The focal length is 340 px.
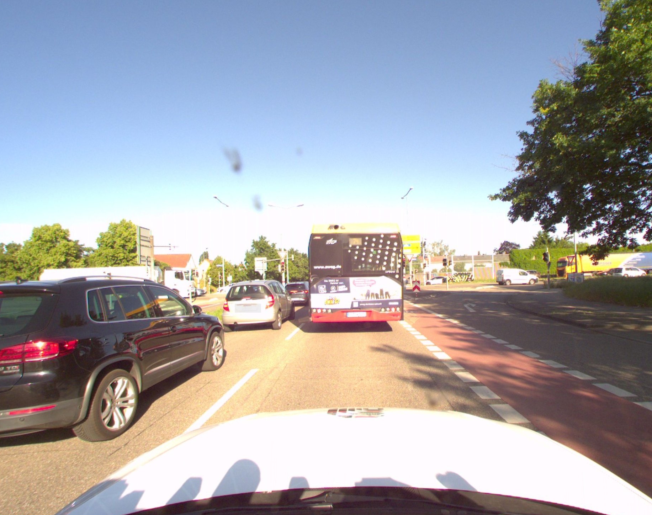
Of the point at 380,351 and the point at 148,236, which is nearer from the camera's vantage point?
the point at 380,351

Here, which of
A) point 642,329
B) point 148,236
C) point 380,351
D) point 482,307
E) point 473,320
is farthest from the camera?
point 148,236

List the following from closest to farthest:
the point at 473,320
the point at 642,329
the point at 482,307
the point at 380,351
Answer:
the point at 380,351 < the point at 642,329 < the point at 473,320 < the point at 482,307

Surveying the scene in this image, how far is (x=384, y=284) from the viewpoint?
9.09 meters

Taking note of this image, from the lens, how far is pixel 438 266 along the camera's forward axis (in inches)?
2510

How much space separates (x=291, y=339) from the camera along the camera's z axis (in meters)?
8.73

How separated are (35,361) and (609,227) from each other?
19.1 metres

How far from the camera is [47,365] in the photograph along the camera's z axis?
3131 millimetres

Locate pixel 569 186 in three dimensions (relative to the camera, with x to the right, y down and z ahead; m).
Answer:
(10.06, -2.86, 13.65)

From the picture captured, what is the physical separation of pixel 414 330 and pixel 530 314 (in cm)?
624

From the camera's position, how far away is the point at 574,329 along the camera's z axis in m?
9.11

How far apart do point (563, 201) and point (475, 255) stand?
52.7 m

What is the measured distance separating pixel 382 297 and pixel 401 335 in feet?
3.66

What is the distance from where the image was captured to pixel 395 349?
285 inches

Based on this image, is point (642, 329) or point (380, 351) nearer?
point (380, 351)

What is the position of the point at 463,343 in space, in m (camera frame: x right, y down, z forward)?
(3.15, 1.93, 7.49)

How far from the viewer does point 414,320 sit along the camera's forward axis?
11.9 metres

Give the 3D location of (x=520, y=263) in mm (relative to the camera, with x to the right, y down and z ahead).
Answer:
(36495, 1074, 61754)

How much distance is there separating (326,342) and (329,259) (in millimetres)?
2214

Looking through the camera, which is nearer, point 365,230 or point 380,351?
point 380,351

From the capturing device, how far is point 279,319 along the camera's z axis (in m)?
11.0

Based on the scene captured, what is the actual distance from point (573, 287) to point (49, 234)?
70273 mm

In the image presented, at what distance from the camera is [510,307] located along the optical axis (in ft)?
51.4
